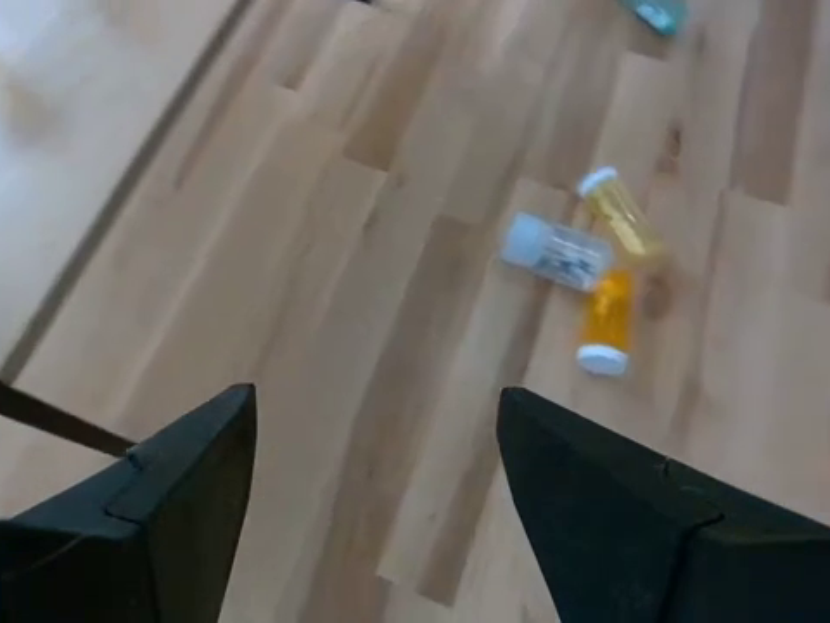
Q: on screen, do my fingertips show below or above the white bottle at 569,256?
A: below
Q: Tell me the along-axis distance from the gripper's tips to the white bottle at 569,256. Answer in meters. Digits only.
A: 0.251
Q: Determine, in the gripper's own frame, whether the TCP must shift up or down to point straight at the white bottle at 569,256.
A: down
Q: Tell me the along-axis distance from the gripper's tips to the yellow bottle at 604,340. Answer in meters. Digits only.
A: 0.213
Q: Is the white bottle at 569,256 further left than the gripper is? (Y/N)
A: N
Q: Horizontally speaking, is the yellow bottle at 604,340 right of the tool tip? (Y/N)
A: Y
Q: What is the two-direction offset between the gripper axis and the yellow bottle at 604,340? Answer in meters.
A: right 0.149, then down 0.072
